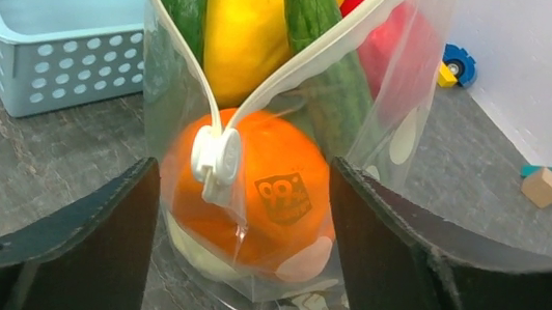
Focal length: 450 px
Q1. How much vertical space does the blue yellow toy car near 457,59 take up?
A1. 30 mm.

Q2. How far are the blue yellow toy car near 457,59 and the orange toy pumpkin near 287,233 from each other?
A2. 533 mm.

